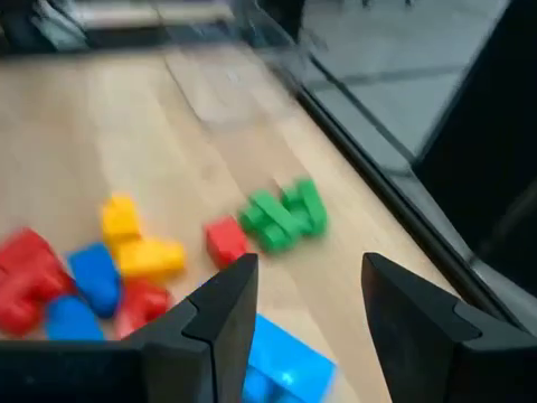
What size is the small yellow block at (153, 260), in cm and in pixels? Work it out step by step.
Actual size ≈ 5.8 cm
Endpoints: (117, 256), (183, 264)
Size in the image = sqrt((183 - 117)^2 + (264 - 256)^2) = 66 px
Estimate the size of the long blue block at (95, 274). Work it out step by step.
Actual size ≈ 6.5 cm
Endpoints: (84, 248), (113, 315)
Size in the image = sqrt((113 - 84)^2 + (315 - 248)^2) = 73 px
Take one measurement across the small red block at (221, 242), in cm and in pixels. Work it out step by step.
Actual size ≈ 3.7 cm
Endpoints: (208, 250), (243, 232)
Size in the image = sqrt((243 - 208)^2 + (250 - 232)^2) = 39 px
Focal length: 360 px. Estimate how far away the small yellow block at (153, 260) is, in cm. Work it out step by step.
Distance from the camera = focal length * actual size / size in the image = 360 * 5.8 / 66 = 31.6 cm
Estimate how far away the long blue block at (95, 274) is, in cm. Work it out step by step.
Distance from the camera = focal length * actual size / size in the image = 360 * 6.5 / 73 = 32.1 cm
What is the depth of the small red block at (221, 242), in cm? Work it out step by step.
Distance from the camera = focal length * actual size / size in the image = 360 * 3.7 / 39 = 34.2 cm
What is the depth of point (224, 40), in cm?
68.7
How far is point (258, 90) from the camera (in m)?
0.590
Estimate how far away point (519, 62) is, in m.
1.234
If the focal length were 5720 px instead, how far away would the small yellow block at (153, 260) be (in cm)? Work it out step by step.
Distance from the camera = focal length * actual size / size in the image = 5720 * 5.8 / 66 = 502.7 cm
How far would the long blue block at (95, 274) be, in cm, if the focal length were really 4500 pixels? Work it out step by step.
Distance from the camera = focal length * actual size / size in the image = 4500 * 6.5 / 73 = 400.7 cm
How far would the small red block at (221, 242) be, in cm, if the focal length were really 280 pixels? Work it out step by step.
Distance from the camera = focal length * actual size / size in the image = 280 * 3.7 / 39 = 26.6 cm
